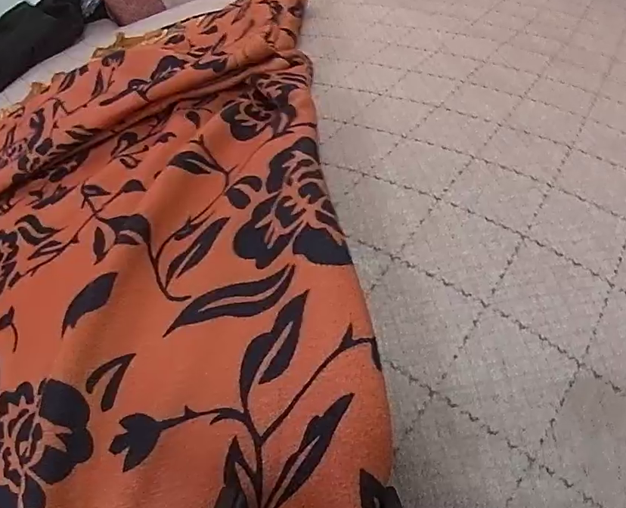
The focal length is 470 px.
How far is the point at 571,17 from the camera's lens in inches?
10.84

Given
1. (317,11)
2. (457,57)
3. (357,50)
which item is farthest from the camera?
(317,11)

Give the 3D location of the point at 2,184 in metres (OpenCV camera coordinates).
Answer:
(-0.215, -0.063, 0.275)

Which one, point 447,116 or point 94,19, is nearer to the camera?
point 447,116

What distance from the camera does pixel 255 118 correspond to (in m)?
0.227

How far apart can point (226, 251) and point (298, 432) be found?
73 millimetres

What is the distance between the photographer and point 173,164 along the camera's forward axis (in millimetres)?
203

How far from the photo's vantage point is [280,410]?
11.9 centimetres

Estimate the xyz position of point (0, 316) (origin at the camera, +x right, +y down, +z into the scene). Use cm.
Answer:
(-14.5, 2.0, 18.0)

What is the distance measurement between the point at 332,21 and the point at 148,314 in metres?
0.289

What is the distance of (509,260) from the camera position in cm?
14.5

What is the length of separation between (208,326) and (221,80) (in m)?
0.173

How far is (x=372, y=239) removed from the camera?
0.543ft

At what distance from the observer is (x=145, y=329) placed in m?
0.149

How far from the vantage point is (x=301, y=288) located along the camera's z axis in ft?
0.462

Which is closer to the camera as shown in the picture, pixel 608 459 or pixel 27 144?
pixel 608 459

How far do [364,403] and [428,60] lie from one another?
219mm

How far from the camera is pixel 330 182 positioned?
19.4cm

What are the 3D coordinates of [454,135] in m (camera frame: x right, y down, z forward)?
(0.062, -0.055, 0.197)

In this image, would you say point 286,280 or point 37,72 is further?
point 37,72

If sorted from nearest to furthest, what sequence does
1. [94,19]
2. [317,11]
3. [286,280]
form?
1. [286,280]
2. [317,11]
3. [94,19]

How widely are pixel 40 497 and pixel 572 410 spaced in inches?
6.39

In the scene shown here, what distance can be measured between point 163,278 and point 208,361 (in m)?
0.042
